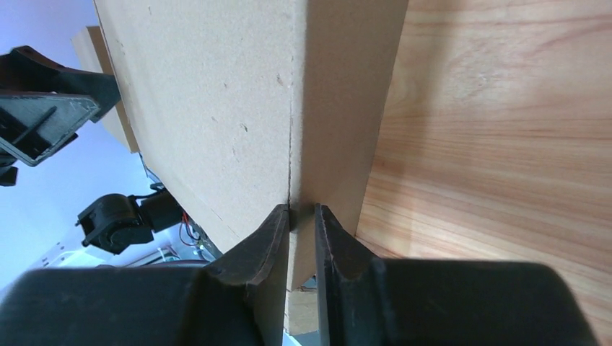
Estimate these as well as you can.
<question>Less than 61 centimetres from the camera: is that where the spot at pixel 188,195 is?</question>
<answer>yep</answer>
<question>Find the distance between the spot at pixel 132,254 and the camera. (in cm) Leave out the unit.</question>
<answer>80</answer>
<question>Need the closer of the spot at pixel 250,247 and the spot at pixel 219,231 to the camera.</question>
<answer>spot at pixel 250,247</answer>
